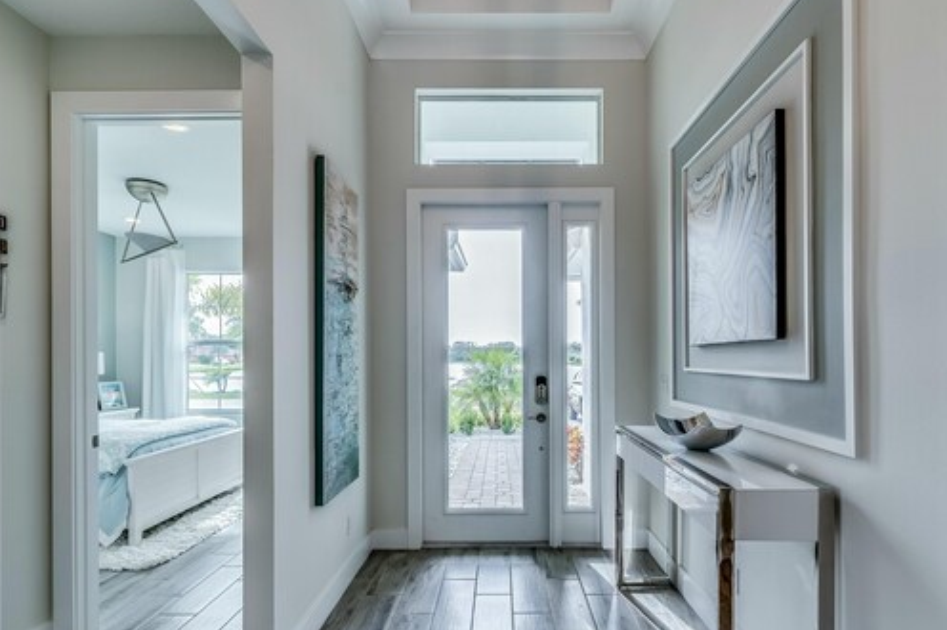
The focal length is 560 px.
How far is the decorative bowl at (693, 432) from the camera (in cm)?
217.6
